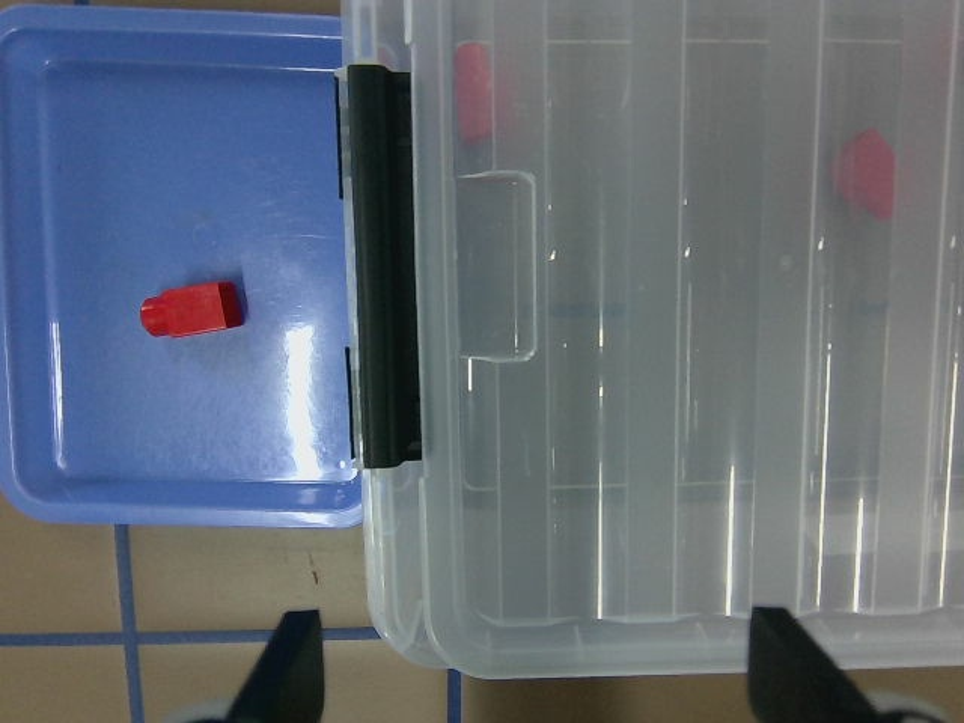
Could you tell me how far to the left or right the blue tray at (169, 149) is from the fingers?
Answer:
The side offset from the fingertips to the blue tray works out to 22.4 cm left.
Question for the scene: gripper goes 17 cm ahead in its facing direction — is the blue tray still beyond it? Write 1 for yes and 0 for no.
Answer:
1
On the wrist camera, does the arm need to shift up or down to be pointed dead at the blue tray?
Answer:
In my own camera frame, to point at the blue tray I have to go up.
